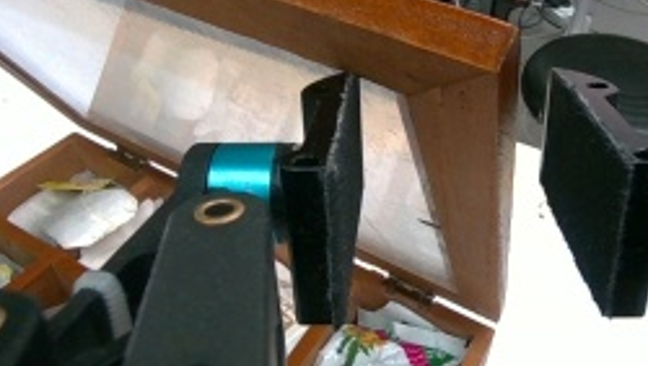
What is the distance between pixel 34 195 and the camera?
0.324 m

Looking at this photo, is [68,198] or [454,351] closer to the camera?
[454,351]

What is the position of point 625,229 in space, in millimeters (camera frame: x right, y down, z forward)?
(43, 7, 76)

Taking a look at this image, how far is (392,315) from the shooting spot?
248 millimetres

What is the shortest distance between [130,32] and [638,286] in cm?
15.9

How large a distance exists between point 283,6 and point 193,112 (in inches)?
4.40

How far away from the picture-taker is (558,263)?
32.2 centimetres

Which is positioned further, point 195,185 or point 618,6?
point 618,6

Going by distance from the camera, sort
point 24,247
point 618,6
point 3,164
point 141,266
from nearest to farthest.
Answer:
point 141,266
point 24,247
point 3,164
point 618,6

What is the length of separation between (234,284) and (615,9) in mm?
2225

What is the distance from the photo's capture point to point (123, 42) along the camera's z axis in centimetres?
19.2

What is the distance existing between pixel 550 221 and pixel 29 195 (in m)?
0.298

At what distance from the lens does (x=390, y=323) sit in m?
0.248

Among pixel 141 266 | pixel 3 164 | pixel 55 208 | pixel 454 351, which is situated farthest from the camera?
pixel 3 164

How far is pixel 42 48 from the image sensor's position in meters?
0.248

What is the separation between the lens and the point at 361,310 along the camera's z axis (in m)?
0.254

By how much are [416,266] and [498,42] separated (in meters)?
0.141

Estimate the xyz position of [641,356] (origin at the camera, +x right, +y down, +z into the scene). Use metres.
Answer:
(0.165, 0.091, 0.277)

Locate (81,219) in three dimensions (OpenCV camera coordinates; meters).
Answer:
(-0.114, 0.017, 0.291)

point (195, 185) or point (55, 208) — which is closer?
point (195, 185)

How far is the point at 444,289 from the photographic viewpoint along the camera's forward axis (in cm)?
23.1

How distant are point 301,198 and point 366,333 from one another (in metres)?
0.173

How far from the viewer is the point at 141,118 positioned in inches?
10.22
